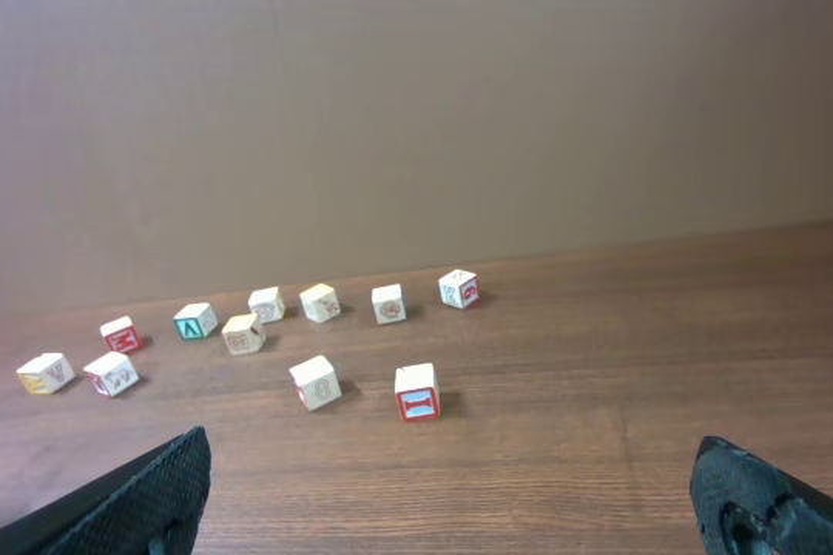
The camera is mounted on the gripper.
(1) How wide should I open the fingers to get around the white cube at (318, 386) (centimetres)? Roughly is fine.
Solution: Close to 3 centimetres.
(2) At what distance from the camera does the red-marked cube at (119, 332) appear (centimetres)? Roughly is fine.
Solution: The depth is 55 centimetres.
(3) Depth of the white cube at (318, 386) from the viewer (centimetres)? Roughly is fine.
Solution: About 41 centimetres.
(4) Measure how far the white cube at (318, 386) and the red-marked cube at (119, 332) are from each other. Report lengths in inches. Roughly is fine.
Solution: Roughly 12 inches in a straight line.
